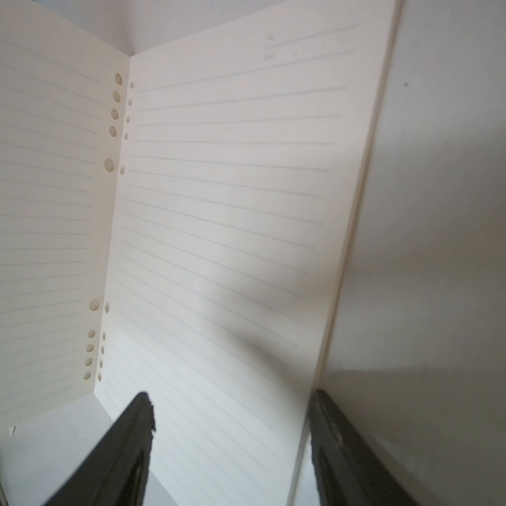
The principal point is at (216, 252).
Input: Tell me the x, y and z of the notebook as seen from the camera, in inches, with x right, y down, z forward.
Output: (-3.1, -0.8, 6.5)
Input: I'm trying to figure out where the lined page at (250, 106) is compared to the tips of the gripper fingers. Can you give me x, y, z in inches? The axes follow the camera: x right, y down, z forward.
Output: (0.4, -4.0, 0.6)
